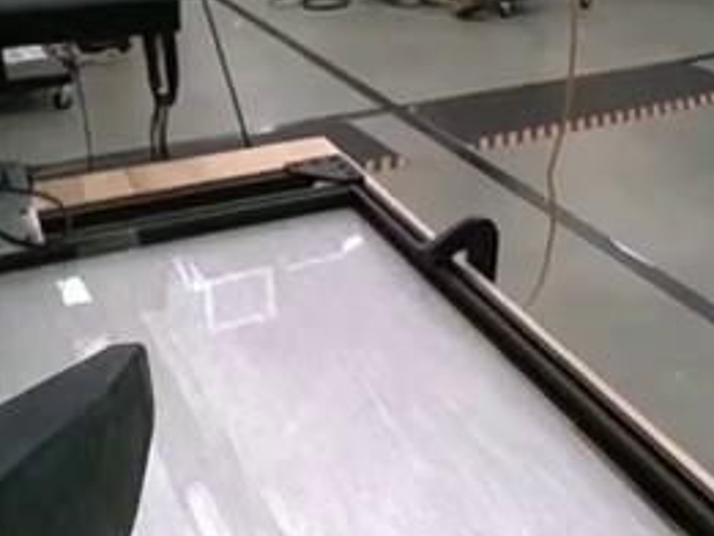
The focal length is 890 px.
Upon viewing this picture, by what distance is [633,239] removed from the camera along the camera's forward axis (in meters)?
2.654

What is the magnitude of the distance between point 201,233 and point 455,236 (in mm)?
228

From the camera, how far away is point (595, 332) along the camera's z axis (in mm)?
2217

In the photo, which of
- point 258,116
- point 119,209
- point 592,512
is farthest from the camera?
point 258,116

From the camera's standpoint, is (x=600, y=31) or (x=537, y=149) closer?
(x=537, y=149)

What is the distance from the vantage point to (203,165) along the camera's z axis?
35.55 inches

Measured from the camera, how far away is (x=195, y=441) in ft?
1.817

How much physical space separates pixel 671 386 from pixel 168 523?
1.748 m

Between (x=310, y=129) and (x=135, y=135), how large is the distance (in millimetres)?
699

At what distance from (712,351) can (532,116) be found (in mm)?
1617

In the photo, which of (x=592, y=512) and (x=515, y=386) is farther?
(x=515, y=386)

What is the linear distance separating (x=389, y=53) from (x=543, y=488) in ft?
12.782

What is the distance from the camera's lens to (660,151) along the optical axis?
10.576ft

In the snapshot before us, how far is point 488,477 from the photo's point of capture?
525 millimetres

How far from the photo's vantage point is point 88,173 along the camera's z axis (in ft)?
2.919

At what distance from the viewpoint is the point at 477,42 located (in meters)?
4.430

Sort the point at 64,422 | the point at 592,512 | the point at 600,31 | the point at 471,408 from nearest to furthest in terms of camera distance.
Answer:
the point at 64,422, the point at 592,512, the point at 471,408, the point at 600,31

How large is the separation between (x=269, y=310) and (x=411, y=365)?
126 mm

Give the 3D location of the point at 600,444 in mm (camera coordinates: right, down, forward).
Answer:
(149, 108, 548)

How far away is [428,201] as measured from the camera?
2844 millimetres

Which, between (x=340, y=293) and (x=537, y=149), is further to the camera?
(x=537, y=149)

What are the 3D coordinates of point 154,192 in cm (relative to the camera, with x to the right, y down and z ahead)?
(-19.1, -7.2, 83.8)

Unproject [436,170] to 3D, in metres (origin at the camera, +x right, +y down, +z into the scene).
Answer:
(0.271, -0.334, 3.039)
